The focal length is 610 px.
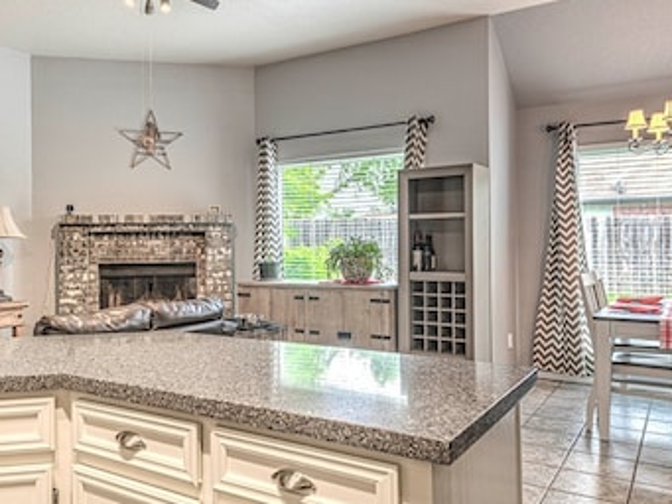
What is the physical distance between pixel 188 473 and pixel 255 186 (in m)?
5.11

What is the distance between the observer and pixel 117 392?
4.49 ft

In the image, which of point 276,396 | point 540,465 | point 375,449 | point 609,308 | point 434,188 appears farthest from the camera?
point 434,188

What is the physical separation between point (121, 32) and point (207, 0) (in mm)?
1977

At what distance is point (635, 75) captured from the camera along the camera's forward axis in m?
5.51

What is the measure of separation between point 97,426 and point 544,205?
17.2 feet

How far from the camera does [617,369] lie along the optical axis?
401 centimetres

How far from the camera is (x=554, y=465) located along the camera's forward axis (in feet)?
11.5

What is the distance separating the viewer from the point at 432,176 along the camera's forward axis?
4957 mm

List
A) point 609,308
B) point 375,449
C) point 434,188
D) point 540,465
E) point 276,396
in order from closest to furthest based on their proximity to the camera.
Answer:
1. point 375,449
2. point 276,396
3. point 540,465
4. point 609,308
5. point 434,188

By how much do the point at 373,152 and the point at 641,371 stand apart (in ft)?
9.32

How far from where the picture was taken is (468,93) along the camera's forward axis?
5.19m

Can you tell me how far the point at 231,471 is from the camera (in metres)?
1.23

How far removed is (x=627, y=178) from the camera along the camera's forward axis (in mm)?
5694

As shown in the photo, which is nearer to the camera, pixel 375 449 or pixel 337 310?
pixel 375 449

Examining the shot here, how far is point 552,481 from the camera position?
3.27m

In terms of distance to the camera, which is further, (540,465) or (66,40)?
(66,40)

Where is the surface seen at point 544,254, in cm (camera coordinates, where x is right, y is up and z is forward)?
(192, -4, 589)

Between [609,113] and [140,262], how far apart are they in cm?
450

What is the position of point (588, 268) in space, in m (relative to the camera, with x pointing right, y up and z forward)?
(2.25, -0.16, 5.75)

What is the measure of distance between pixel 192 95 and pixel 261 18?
1422mm

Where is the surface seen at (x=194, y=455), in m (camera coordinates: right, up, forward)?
(-0.31, -0.44, 1.28)

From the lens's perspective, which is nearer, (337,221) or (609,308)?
(609,308)
